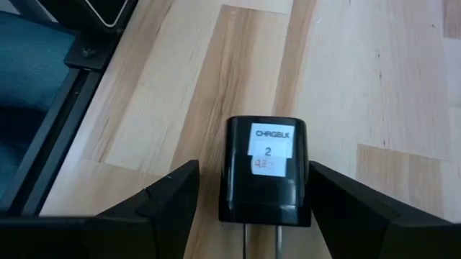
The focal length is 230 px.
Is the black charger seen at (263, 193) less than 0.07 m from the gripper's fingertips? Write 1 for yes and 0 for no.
1

